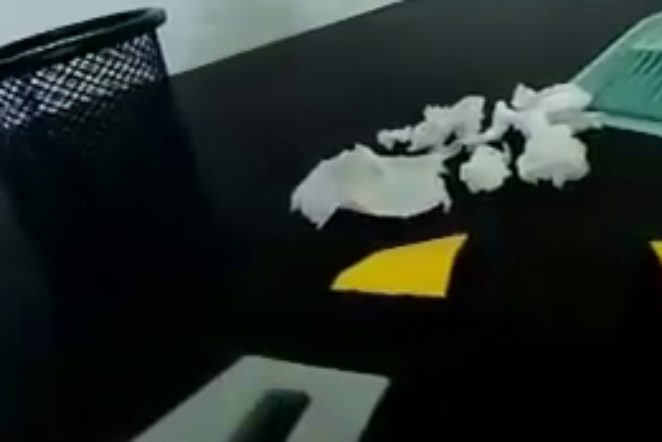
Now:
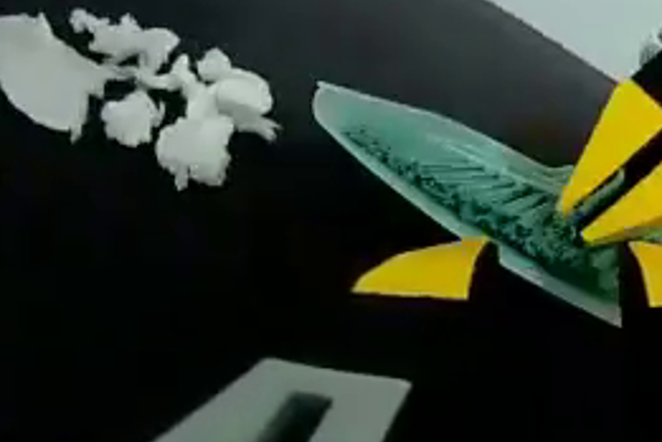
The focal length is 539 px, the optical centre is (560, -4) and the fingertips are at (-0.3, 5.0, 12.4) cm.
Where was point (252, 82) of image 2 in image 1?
[564, 90]
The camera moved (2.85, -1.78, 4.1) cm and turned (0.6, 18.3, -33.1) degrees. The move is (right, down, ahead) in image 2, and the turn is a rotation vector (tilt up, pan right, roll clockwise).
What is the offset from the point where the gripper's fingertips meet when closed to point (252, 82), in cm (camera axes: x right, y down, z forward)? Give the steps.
Same point in image 1: (564, 90)
Lens distortion: too large to triangulate
Depth ≈ 19.1 cm
Right of the camera ≈ -12.5 cm
Down from the camera ≈ 3.5 cm
From the fingertips = (right, down, depth) - fingertips = (-12.5, 3.5, 19.1) - (-0.3, 5.0, 12.4) = (-12.2, -1.5, 6.7) cm
Is that point where the fingertips would close? no
